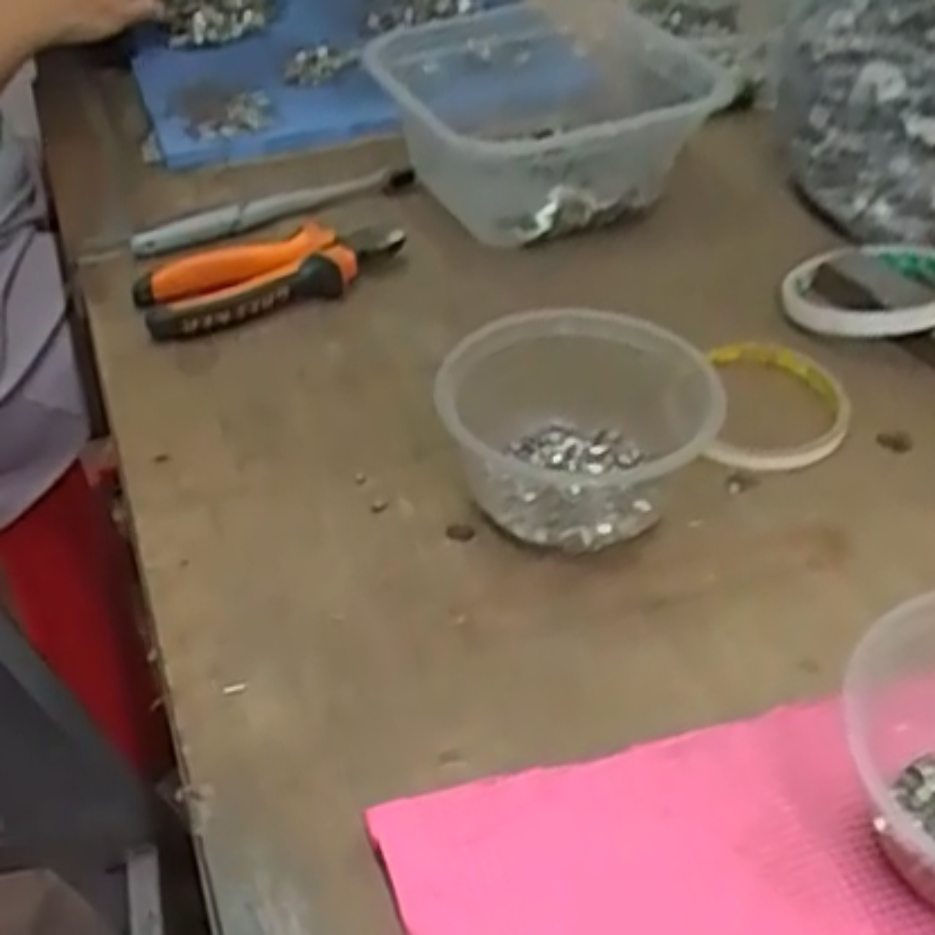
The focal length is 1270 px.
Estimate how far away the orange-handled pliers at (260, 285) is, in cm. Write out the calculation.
Edge pixels: (137, 307), (405, 233)
True size across the view: about 15.6 cm
Apparent size = sqrt((405 - 137)^2 + (307 - 233)^2) = 278 px
Distance from the camera = focal length * true size / apparent size = 1270 * 15.6 / 278 = 71.3 cm
